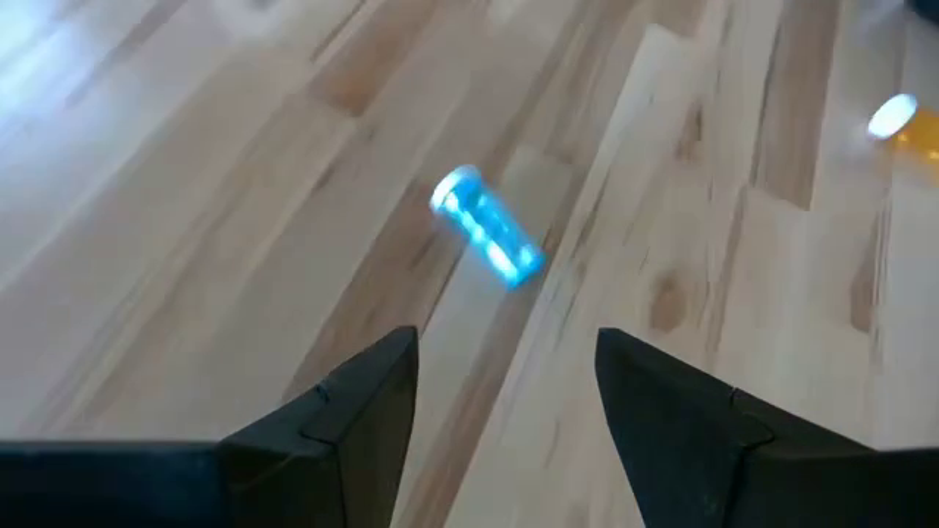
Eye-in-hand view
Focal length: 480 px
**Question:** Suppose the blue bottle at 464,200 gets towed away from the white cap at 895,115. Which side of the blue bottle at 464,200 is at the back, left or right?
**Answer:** Right.

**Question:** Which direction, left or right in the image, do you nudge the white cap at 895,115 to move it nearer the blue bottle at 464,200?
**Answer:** Left.

